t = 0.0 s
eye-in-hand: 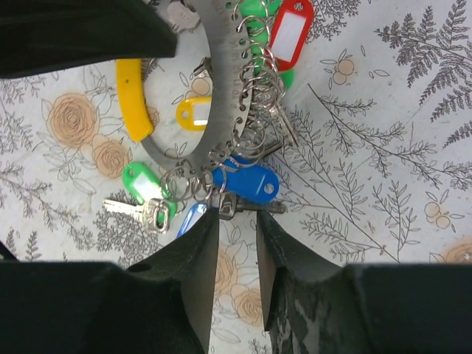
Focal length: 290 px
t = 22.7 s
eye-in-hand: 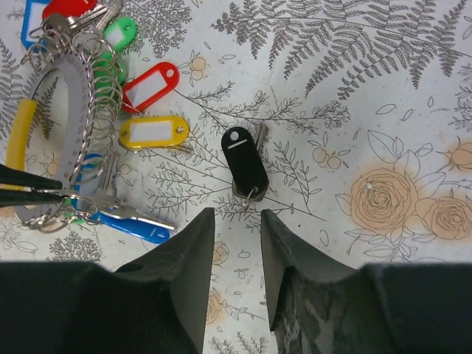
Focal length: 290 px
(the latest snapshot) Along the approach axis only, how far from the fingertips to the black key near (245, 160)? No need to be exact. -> 5 centimetres
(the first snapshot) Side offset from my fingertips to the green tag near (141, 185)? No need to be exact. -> 7 centimetres left
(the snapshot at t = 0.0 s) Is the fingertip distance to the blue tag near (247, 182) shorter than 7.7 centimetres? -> yes
